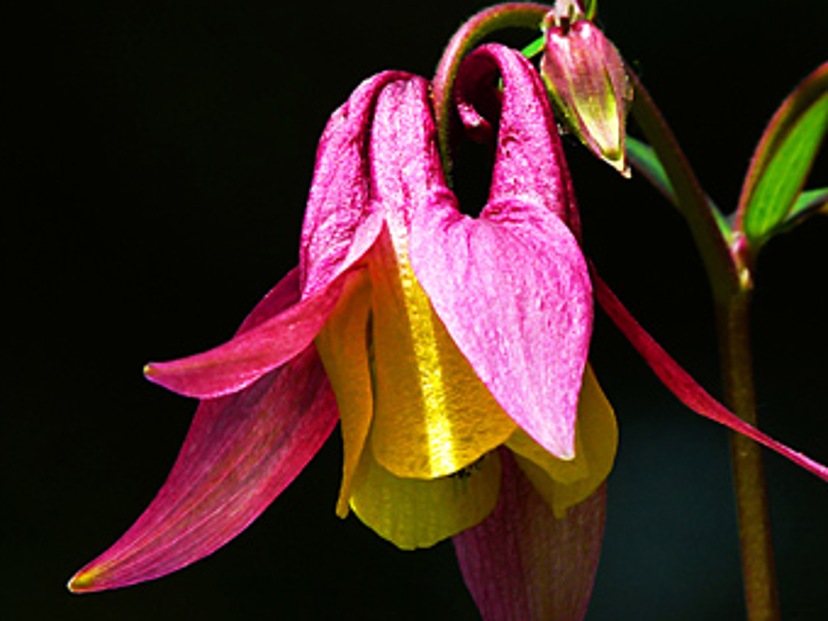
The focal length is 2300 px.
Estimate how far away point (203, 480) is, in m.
0.14
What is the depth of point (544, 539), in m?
0.14
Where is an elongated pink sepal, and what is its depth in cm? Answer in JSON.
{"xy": [717, 410], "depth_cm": 12.9}
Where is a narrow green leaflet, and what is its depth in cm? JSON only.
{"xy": [792, 164], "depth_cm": 16.3}
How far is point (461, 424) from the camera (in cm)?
13.5
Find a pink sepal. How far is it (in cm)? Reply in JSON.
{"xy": [225, 468], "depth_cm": 13.7}
